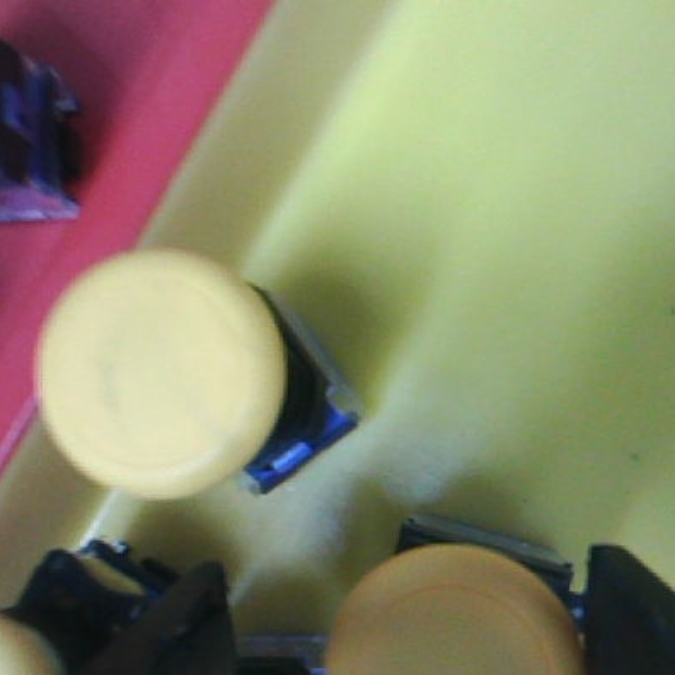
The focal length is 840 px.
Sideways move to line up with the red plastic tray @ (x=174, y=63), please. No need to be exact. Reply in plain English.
For the fingers to line up with the red plastic tray @ (x=174, y=63), the hand should shift 2 in left.
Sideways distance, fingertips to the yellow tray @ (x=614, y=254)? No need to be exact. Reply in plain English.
The lateral offset of the yellow tray @ (x=614, y=254) from the gripper fingertips is 2 in right.
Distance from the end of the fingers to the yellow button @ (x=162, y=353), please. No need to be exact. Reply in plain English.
From the end effector fingertips to the yellow button @ (x=162, y=353) it is 2 in.
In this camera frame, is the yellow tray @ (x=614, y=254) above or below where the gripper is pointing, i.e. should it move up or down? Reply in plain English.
For the fingers to point right at the yellow tray @ (x=614, y=254), the wrist-cam view says move up.
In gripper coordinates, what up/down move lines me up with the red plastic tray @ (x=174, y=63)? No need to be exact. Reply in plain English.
The gripper's vertical error to the red plastic tray @ (x=174, y=63), expressed in its own frame, is 3 in up.
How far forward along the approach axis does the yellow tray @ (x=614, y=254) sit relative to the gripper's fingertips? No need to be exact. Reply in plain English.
To be level with the yellow tray @ (x=614, y=254), the gripper must still advance 4 in.
